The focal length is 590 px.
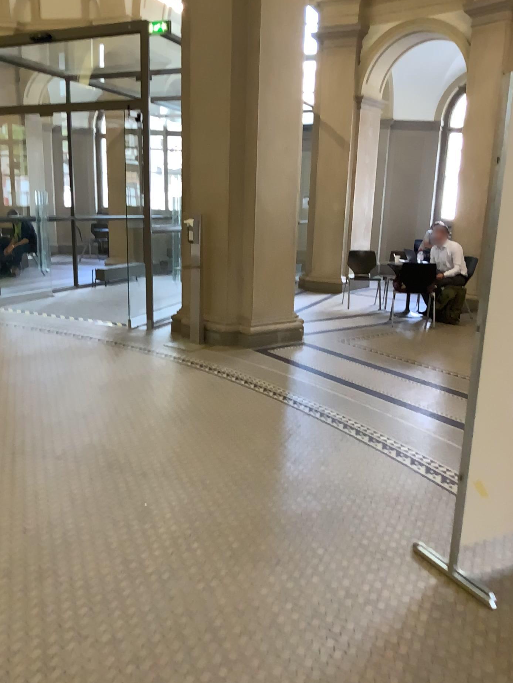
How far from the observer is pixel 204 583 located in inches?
92.2

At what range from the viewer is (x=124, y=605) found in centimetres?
220

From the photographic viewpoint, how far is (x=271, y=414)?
14.0 ft

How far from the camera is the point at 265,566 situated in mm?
2462

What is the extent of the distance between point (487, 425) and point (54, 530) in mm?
1924

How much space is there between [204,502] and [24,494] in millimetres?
916

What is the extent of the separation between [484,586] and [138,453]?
2.00 m

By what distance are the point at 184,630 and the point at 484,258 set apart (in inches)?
68.4

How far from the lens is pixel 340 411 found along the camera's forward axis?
4333 millimetres

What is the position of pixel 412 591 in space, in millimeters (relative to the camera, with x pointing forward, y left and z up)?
(2326, -614, -984)

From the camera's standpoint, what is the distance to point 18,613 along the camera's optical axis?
2147 mm

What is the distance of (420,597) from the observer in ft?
7.54

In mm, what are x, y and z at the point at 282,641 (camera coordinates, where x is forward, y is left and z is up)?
(2045, -89, -1037)

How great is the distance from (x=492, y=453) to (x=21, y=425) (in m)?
2.92

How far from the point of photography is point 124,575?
93.6 inches

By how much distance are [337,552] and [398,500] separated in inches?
24.2

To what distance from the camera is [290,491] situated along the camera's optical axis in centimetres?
311

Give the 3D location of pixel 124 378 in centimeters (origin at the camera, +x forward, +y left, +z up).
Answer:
(491, 110, -31)
